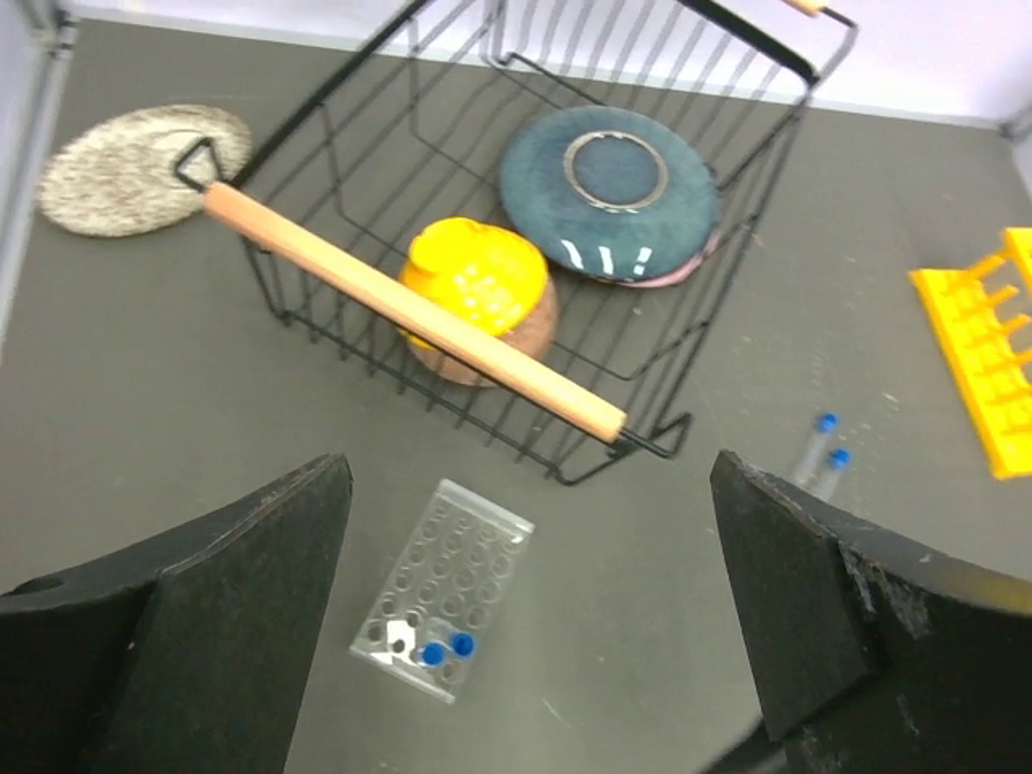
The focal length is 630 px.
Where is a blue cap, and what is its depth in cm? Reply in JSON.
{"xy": [463, 644], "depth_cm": 37.8}
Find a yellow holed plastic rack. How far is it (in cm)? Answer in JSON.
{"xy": [987, 366], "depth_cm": 65.5}
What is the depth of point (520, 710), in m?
0.444
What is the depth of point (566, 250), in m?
0.554
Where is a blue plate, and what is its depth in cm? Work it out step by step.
Location: (610, 194)
Edges: (503, 158), (713, 228)
Size in pixels = √((713 − 503)² + (228 − 158)²) = 221 px
Physical size ≈ 20.6 cm
Distance = focal length × physical size / size in pixels = 630 × 20.6 / 221 = 58.7 cm
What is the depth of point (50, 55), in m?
0.580
